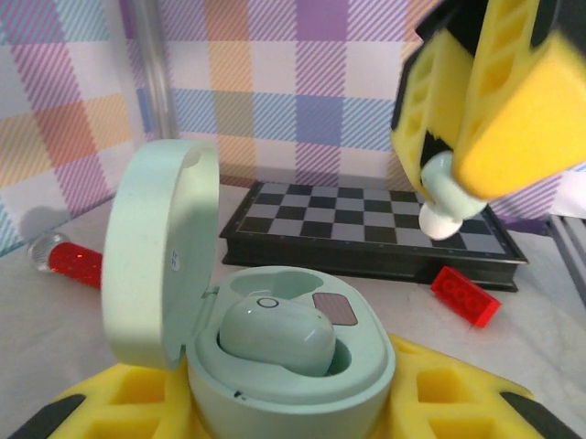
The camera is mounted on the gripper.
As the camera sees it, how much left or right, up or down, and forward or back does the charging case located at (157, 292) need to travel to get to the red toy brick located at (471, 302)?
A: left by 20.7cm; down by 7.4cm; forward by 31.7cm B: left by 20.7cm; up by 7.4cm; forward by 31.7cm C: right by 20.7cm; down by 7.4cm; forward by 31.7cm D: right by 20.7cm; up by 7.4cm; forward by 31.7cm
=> C
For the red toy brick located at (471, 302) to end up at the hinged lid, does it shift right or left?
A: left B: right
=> A
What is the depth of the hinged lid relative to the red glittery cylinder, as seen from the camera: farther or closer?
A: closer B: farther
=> A
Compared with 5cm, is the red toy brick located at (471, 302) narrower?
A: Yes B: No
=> A
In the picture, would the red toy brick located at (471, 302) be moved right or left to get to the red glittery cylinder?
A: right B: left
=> B
